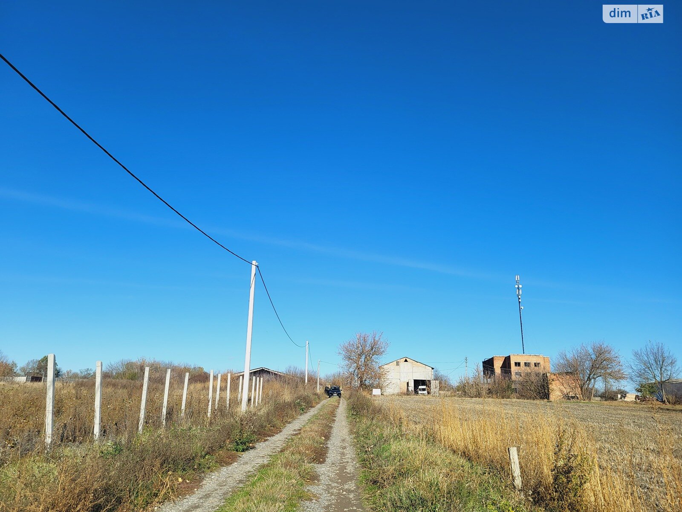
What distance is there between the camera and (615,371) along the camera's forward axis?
221 ft

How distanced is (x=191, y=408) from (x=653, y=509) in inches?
491

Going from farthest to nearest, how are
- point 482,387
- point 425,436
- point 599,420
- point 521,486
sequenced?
point 599,420 → point 482,387 → point 425,436 → point 521,486

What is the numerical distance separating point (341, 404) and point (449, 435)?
33.2 metres

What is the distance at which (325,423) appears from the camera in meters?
22.3

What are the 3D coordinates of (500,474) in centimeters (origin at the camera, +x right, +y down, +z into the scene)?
(322, 441, 911)

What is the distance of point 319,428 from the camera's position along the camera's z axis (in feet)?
60.4

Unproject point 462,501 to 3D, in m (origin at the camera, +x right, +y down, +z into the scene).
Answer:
(1.90, 3.83, 7.05)

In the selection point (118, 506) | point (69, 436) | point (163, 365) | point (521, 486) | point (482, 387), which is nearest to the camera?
point (118, 506)

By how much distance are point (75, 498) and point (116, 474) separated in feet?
3.47

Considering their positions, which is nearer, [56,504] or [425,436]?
[56,504]

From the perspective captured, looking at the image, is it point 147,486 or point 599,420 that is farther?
point 599,420

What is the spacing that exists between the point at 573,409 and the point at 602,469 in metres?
33.6

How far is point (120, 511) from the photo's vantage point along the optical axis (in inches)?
255

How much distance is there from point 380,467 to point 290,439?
228 inches

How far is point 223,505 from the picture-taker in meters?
7.06

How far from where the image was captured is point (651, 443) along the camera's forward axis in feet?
45.7

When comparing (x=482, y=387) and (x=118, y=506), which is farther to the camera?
(x=482, y=387)

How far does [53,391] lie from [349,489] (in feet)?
18.8

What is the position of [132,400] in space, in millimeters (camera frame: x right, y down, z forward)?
(-6610, 4571, 14273)

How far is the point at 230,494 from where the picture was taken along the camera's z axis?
25.7 feet

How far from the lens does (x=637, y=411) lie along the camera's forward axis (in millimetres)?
36344

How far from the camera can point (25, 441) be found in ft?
25.8
